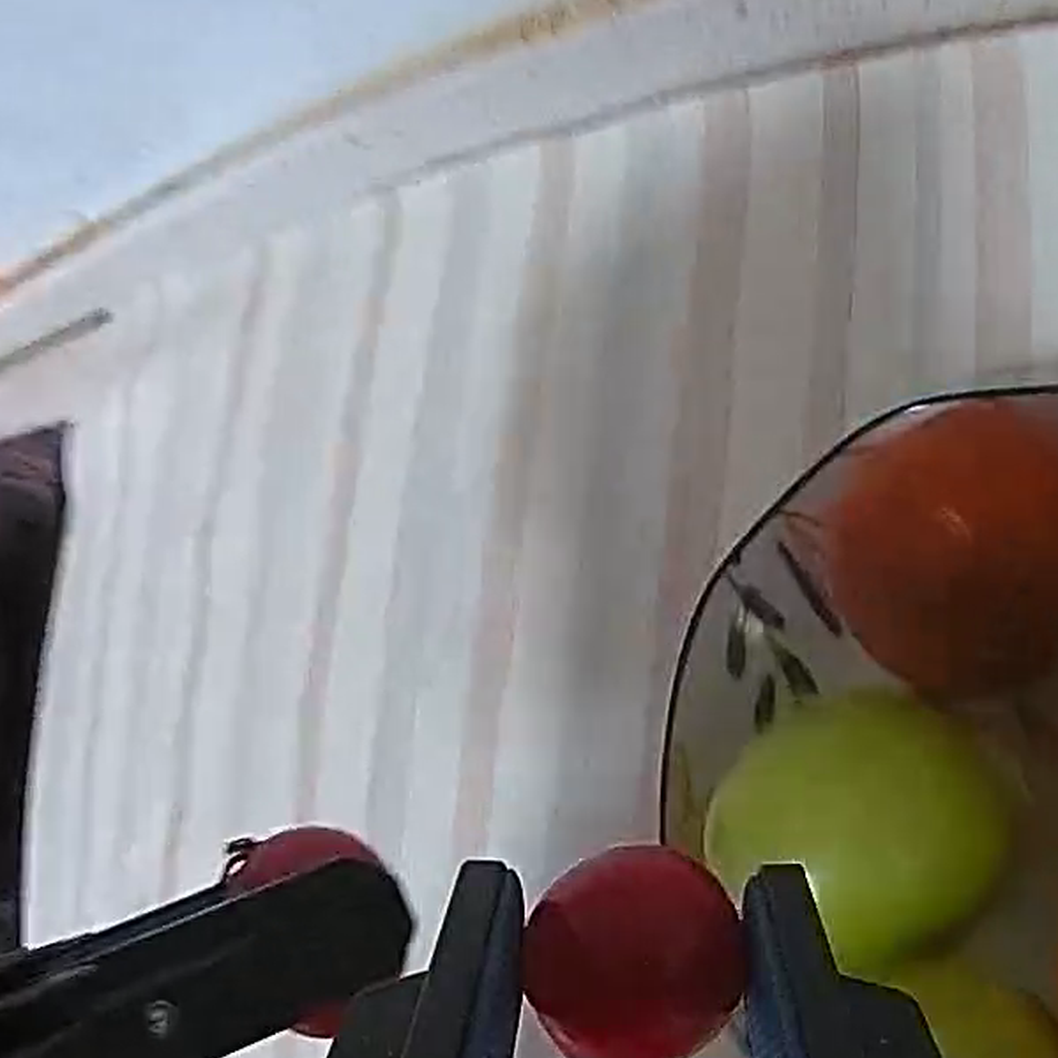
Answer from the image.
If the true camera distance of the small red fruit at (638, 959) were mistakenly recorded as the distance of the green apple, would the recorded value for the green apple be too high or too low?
too low

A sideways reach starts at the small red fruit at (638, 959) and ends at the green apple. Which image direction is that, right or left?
right

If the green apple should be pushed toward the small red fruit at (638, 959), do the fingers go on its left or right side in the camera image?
right

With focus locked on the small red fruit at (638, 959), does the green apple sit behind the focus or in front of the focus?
behind the focus

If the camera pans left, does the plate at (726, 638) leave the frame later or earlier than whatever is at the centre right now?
earlier

